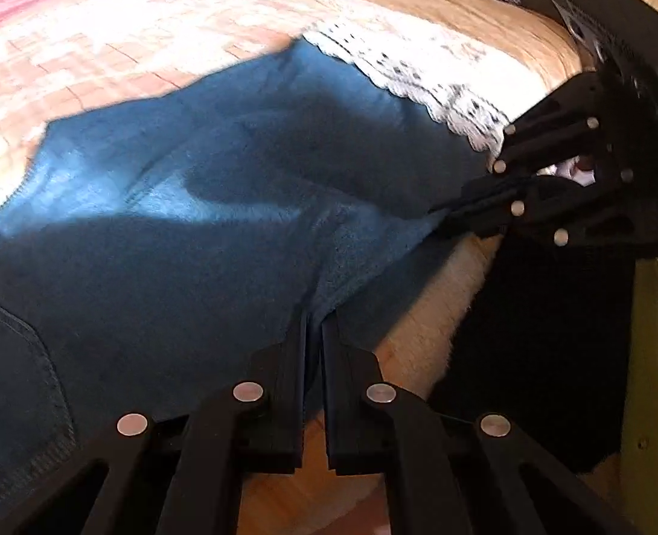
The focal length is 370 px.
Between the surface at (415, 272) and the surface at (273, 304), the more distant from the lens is the surface at (415, 272).
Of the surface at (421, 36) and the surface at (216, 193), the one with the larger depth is the surface at (421, 36).
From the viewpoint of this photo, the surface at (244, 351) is 14 cm away.
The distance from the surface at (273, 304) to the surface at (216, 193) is 7 cm.
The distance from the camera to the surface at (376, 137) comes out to 23 cm.
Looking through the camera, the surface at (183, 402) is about 12 cm away.
